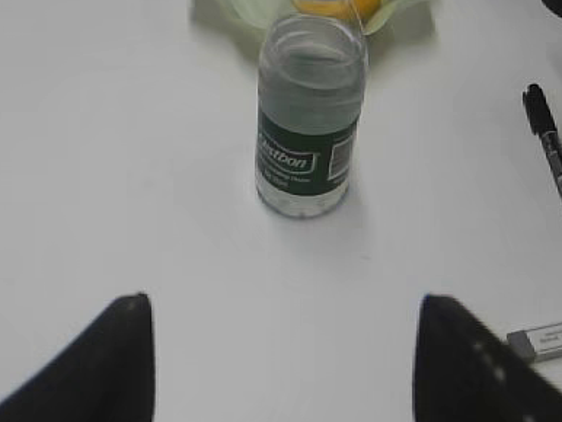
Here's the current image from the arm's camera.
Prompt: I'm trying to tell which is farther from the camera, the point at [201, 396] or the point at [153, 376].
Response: the point at [201, 396]

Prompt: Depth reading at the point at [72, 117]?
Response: ~488 millimetres

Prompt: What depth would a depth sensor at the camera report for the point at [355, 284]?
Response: ~414 millimetres

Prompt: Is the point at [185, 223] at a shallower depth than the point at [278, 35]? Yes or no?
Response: no

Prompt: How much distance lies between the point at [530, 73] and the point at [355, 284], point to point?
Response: ~241 millimetres

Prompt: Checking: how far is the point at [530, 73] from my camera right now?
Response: ~539 millimetres

